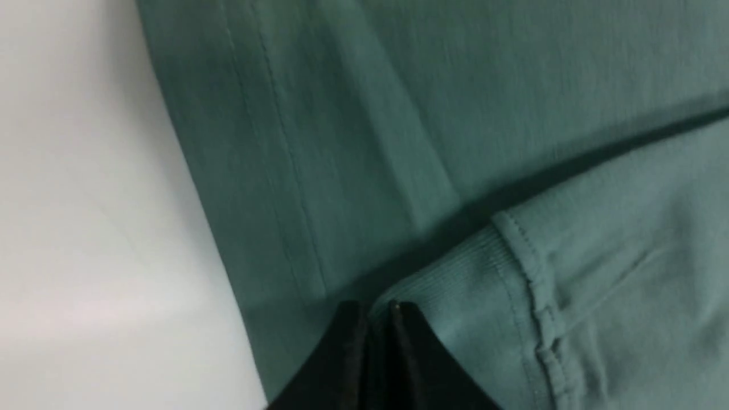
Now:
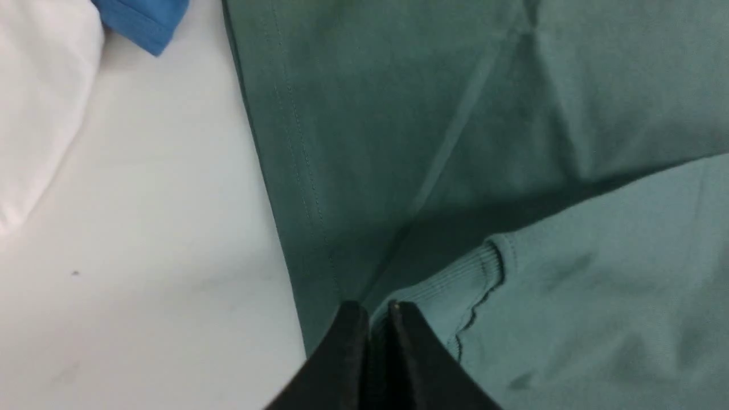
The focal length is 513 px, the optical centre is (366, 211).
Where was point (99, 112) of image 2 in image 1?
out of view
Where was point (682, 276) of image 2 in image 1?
out of view
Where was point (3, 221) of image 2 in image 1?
out of view
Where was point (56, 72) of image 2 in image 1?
out of view
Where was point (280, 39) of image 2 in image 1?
out of view
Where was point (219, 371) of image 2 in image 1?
out of view
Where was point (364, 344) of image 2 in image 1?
on the gripper
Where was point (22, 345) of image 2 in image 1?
out of view
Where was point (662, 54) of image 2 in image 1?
out of view
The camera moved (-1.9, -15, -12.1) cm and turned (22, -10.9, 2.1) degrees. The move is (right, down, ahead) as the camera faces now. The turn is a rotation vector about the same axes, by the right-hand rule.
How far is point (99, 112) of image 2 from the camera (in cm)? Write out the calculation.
In image 1: out of view, so can't triangulate
Estimated depth ≈ 25.2 cm
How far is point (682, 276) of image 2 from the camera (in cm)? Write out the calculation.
In image 1: out of view, so can't triangulate
Estimated depth ≈ 22.6 cm
